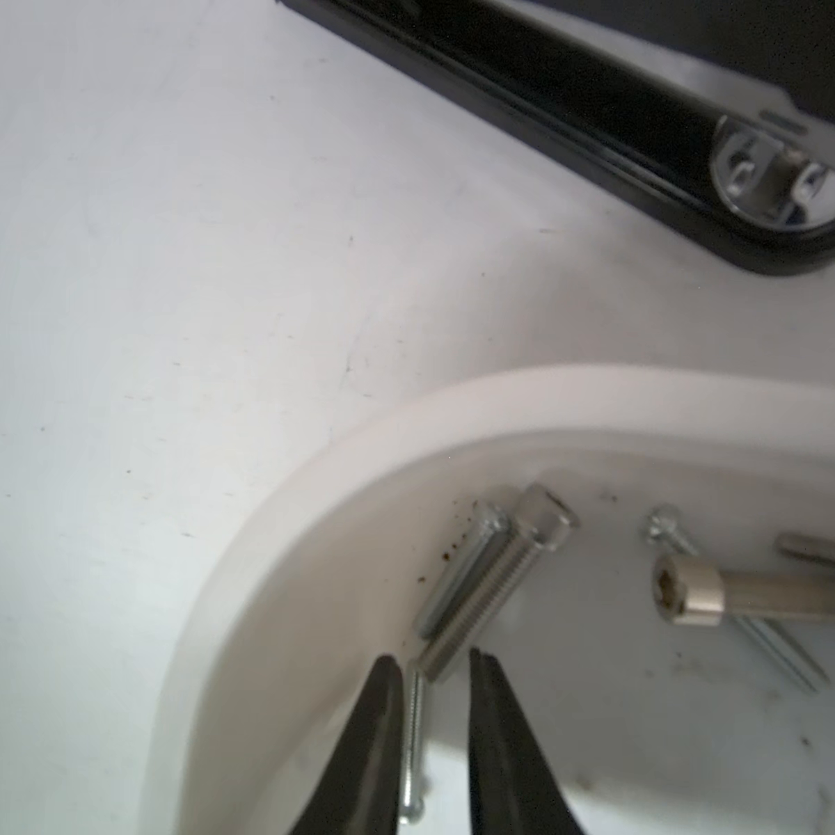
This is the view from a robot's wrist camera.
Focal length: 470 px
* **left or right from the jaws to the screw at <545, 523>:** right
* **approach-axis distance from the gripper tips to the screw at <545, 523>:** 2.0 cm
